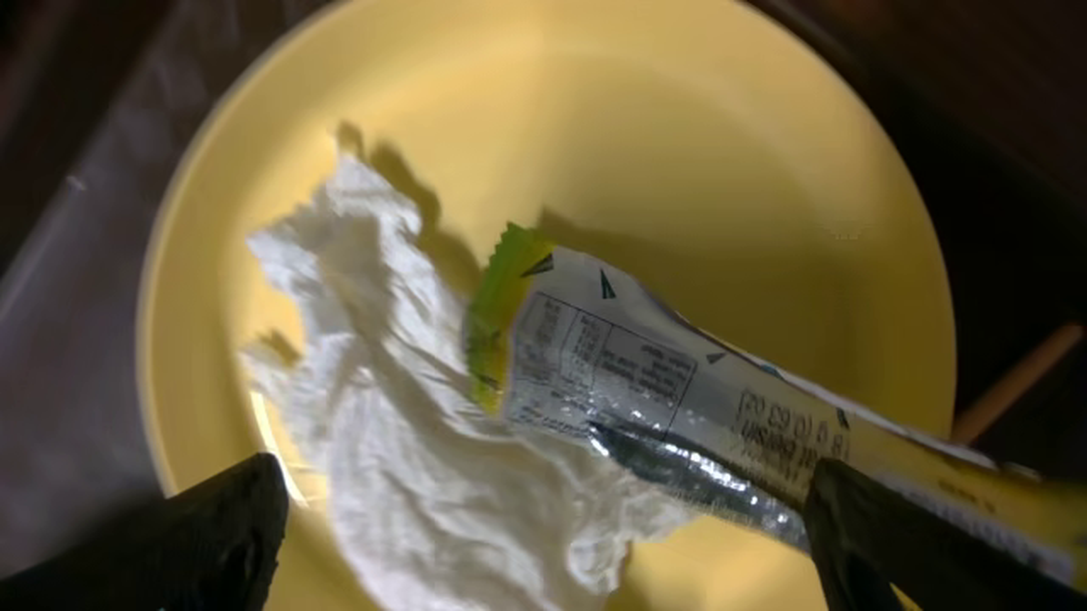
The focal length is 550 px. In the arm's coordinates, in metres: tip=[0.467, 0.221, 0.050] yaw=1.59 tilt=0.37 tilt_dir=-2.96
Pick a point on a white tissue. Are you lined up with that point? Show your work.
White tissue: at (488, 518)
Spot straight below the gripper: (548, 438)
Error right in the image ≈ -0.013 m
Error up in the image ≈ -0.019 m
Image right, in the arm's axes = (cos(yaw), sin(yaw)) = (cos(1.59), sin(1.59)) = (-0.019, 1.000)
Image up, in the arm's axes = (-sin(yaw), cos(yaw)) = (-1.000, -0.019)
Move = error right × image right + error up × image up = -0.013 × (-0.019, 1.000) + (-0.019) × (-1.000, -0.019) = (0.019, -0.013) m
New position = tip + move = (0.467, 0.221) + (0.019, -0.013) = (0.486, 0.208) m
Distance to move = √(0.019² + (-0.013)²) = 0.023 m
Lined up (within 0.02 m)? 0.023 ≥ 0.02, so no
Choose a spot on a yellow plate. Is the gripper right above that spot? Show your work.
Yellow plate: at (636, 124)
Spot straight below the gripper: (548, 438)
Error right in the image ≈ 0.020 m
Error up in the image ≈ 0.076 m
Image right, in the arm's axes = (cos(yaw), sin(yaw)) = (cos(1.59), sin(1.59)) = (-0.019, 1.000)
Image up, in the arm's axes = (-sin(yaw), cos(yaw)) = (-1.000, -0.019)
Move = error right × image right + error up × image up = 0.020 × (-0.019, 1.000) + 0.076 × (-1.000, -0.019) = (-0.076, 0.019) m
New position = tip + move = (0.467, 0.221) + (-0.076, 0.019) = (0.391, 0.240) m
Distance to move = √((-0.076)² + 0.019²) = 0.078 m
Lined up (within 0.02 m)? 0.078 ≥ 0.02, so no
